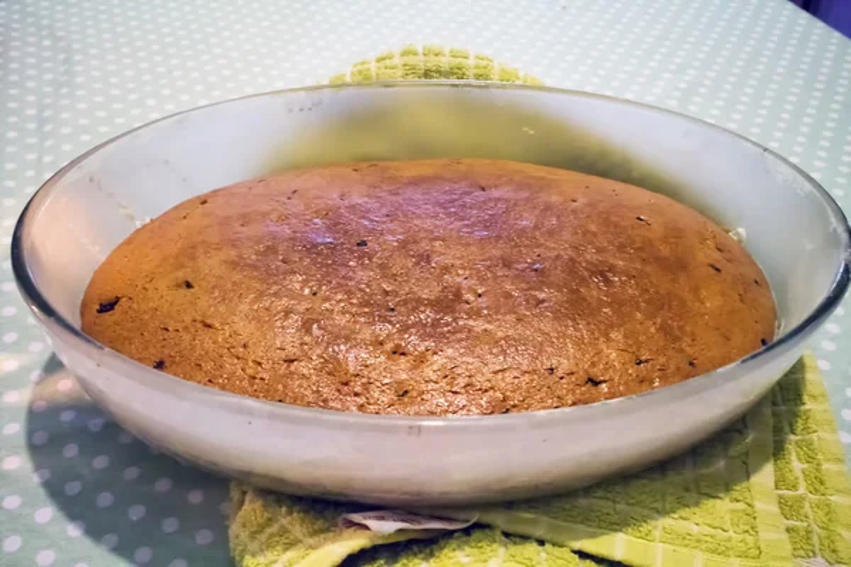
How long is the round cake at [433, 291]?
It comes to about 0.238 m.
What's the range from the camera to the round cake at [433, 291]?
About 0.398 m from the camera.
